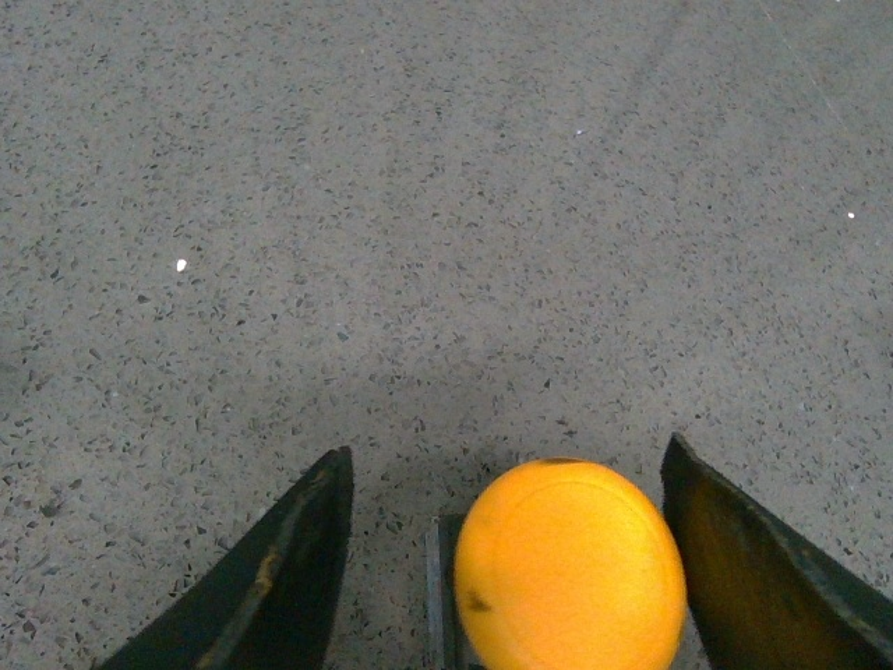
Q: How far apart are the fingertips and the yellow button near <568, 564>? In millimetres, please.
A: 25 millimetres.
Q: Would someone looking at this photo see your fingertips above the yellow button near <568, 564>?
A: Yes.
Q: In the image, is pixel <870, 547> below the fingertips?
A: Yes.
